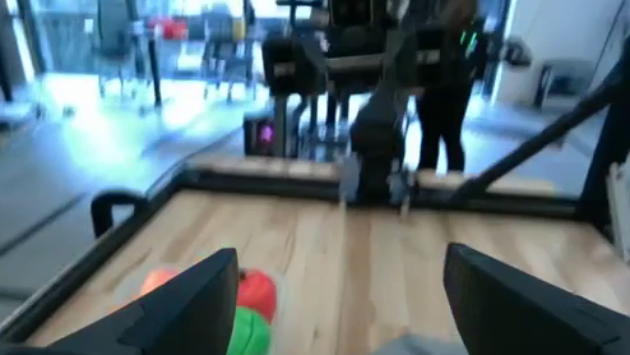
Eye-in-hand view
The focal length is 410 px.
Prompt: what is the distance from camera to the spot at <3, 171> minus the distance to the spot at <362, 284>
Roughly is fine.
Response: 2.4m.

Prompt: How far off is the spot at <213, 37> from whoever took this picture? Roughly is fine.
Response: 4.3m.

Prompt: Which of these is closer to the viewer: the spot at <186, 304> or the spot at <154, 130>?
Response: The spot at <186, 304>.

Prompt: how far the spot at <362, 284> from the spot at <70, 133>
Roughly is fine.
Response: 4.1m.

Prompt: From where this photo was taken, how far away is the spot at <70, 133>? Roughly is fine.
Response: 3.8m.

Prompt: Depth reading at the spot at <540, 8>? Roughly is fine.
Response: 4.3m.

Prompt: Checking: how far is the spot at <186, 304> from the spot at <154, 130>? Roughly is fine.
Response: 4.2m.

